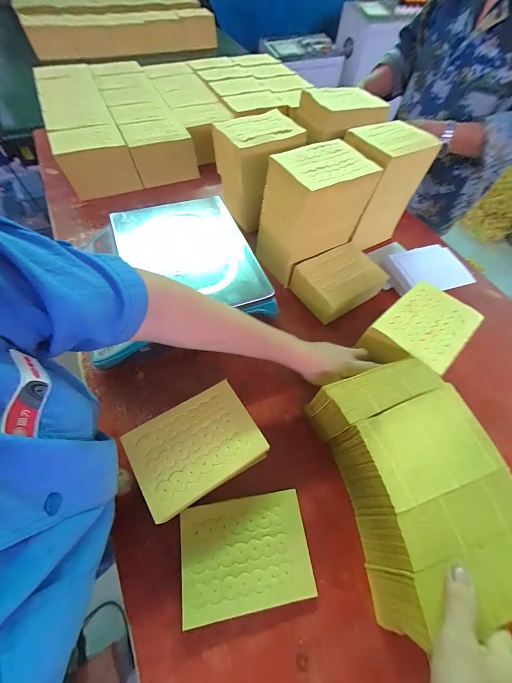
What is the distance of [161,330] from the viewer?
0.351m

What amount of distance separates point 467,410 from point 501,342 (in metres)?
0.314

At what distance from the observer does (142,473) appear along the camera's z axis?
1.138ft

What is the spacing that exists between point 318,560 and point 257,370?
0.280 m

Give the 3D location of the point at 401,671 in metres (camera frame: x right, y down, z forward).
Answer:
(0.171, 0.389, 0.328)

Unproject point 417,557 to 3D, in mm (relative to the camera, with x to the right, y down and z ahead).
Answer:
(164, 220, 283)

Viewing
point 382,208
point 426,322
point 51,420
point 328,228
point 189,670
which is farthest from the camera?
point 382,208

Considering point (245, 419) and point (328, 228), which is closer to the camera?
point (245, 419)

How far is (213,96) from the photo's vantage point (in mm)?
837

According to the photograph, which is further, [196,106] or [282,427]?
[196,106]

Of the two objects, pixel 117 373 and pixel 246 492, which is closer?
pixel 246 492

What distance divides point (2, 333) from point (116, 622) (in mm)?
1234

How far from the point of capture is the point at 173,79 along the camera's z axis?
34.86 inches

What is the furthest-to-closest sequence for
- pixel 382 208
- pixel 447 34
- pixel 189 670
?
pixel 447 34
pixel 382 208
pixel 189 670

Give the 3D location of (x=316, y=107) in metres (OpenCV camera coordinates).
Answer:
(0.133, -0.513, 0.610)

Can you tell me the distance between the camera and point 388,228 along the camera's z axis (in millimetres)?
670

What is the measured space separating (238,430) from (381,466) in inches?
7.15

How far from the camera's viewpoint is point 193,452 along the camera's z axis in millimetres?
363

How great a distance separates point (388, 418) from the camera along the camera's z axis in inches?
14.07

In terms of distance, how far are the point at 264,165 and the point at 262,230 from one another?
0.134 metres

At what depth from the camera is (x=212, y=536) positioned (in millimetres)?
364

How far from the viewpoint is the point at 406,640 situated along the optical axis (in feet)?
1.107

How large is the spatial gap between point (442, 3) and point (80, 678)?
2108 mm
